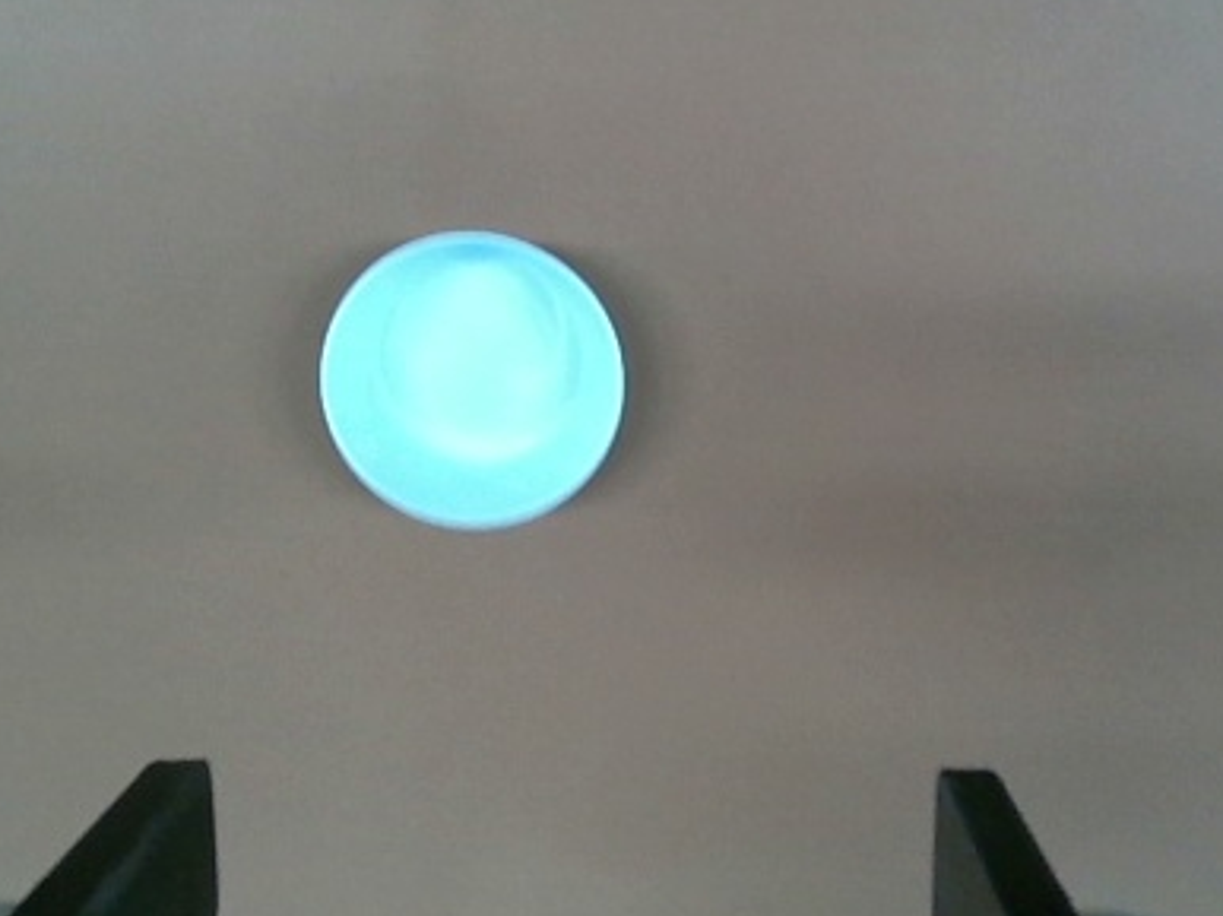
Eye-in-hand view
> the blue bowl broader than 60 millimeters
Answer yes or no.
Yes
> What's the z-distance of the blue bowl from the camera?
527 millimeters
